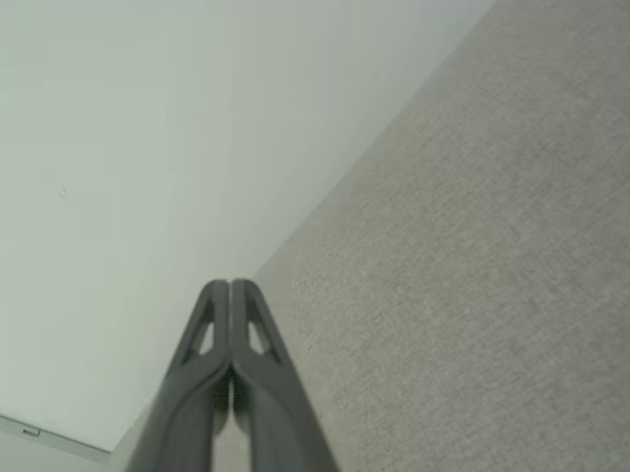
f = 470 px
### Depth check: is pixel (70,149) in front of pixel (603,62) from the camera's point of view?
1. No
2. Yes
1.

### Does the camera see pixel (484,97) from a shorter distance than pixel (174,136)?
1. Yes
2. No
1.

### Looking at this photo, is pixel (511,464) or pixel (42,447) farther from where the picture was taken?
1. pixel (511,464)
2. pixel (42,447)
2.

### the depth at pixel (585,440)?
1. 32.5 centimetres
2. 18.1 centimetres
2.

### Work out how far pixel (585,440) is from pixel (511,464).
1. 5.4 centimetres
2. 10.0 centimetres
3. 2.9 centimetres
3.

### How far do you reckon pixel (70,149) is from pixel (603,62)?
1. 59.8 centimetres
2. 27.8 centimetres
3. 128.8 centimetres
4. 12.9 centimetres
1.

